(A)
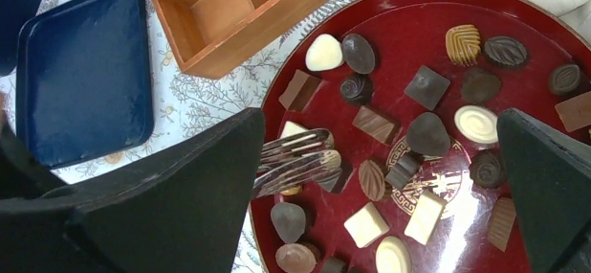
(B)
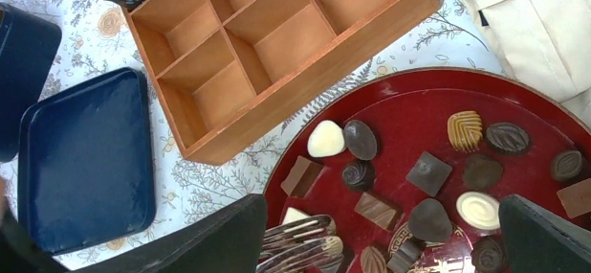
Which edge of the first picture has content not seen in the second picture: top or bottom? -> Bottom.
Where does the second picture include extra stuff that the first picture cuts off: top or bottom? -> Top.
